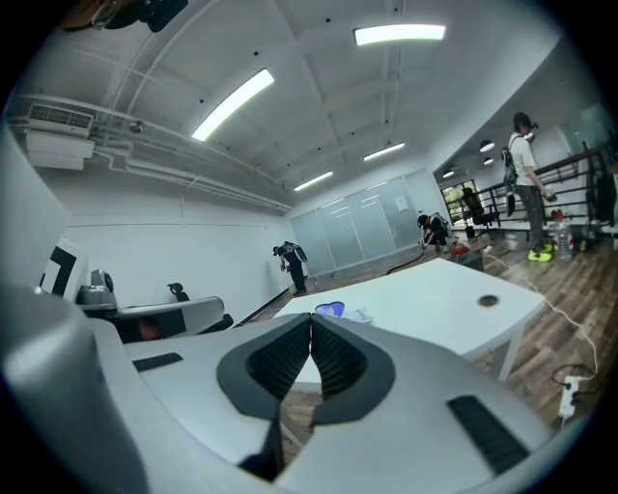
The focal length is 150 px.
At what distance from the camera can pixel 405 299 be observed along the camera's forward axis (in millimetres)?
430

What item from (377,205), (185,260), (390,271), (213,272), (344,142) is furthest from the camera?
(377,205)

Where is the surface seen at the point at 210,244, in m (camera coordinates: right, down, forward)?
(-1.903, -0.011, 2.451)

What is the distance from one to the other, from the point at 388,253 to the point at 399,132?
12.300ft

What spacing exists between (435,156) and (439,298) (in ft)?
16.404

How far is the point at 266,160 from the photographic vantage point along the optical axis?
3562mm

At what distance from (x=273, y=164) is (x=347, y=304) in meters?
4.327

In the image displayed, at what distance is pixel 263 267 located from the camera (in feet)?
11.772

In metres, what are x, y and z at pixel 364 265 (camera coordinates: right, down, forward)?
(1.596, 0.613, 4.153)

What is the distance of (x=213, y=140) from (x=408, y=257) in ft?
16.871

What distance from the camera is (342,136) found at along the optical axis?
11.098ft

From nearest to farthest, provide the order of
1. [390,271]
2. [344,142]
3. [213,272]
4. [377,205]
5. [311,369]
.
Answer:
[311,369] < [213,272] < [390,271] < [344,142] < [377,205]

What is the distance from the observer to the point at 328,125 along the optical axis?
285.1 centimetres

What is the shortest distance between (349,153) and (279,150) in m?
2.187

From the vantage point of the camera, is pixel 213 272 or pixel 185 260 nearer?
pixel 185 260

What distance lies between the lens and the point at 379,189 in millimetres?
4261

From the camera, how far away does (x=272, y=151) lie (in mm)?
3321

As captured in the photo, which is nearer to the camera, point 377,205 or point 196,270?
point 196,270

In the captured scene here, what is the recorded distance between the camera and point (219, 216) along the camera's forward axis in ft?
9.315

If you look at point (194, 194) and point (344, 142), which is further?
point (344, 142)

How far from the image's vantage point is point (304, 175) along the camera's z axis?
464.1cm

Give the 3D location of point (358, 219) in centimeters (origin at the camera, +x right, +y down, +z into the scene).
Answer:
(155.8, -83.1, 455.8)

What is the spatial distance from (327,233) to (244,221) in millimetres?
2688
